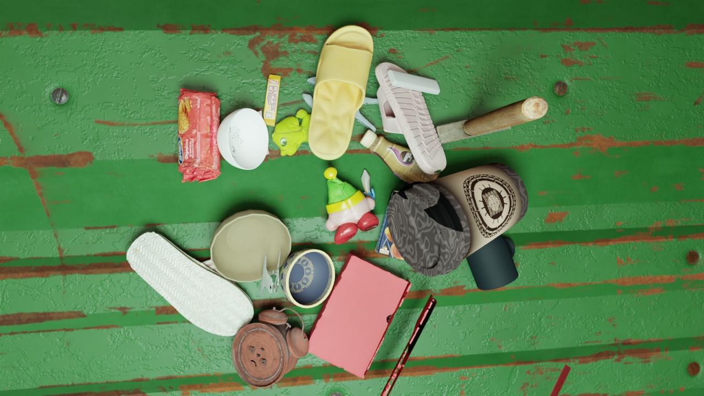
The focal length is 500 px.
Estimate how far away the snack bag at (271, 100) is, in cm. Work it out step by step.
Opposite edges: (274, 74), (268, 125)
True size across the view ≈ 10.0 cm
Apparent size = √((274 - 268)² + (125 - 74)²) = 51 px
Depth = focal length · true size / apparent size = 500 · 10.0 / 51 = 98.0 cm
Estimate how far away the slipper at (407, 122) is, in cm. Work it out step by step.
Opposite edges: (385, 62), (427, 174)
True size across the view ≈ 23.4 cm
Apparent size = √((427 - 385)² + (174 - 62)²) = 120 px
Depth = focal length · true size / apparent size = 500 · 23.4 / 120 = 97.5 cm
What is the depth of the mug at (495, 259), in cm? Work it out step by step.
Opposite edges: (469, 266), (515, 248)
True size across the view ≈ 10.0 cm
Apparent size = √((515 - 469)² + (266 - 248)²) = 49 px
Depth = focal length · true size / apparent size = 500 · 10.0 / 49 = 102.0 cm
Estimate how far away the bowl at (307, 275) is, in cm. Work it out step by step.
Opposite edges: (307, 249), (307, 308)
True size across the view ≈ 11.4 cm
Apparent size = 308 - 249 = 59 px
Depth = focal length · true size / apparent size = 500 · 11.4 / 59 = 96.6 cm
